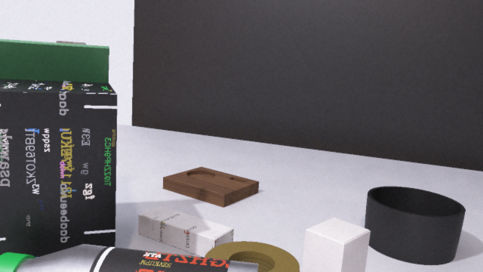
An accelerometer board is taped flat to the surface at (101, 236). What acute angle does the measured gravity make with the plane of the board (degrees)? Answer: 0
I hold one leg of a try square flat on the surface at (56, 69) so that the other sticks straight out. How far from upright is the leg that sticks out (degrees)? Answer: 78
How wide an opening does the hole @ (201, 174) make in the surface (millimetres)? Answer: 34
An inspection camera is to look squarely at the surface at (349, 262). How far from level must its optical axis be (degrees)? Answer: 0
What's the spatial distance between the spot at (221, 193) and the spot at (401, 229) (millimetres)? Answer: 180
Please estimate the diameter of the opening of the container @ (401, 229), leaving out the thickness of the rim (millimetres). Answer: 74
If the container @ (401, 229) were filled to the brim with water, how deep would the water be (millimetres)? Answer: 39
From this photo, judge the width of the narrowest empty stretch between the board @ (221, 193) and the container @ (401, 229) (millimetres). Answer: 136
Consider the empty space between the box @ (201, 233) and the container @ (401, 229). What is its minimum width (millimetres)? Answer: 121
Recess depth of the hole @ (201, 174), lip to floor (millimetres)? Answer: 5
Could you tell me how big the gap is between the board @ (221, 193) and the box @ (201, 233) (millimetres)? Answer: 76
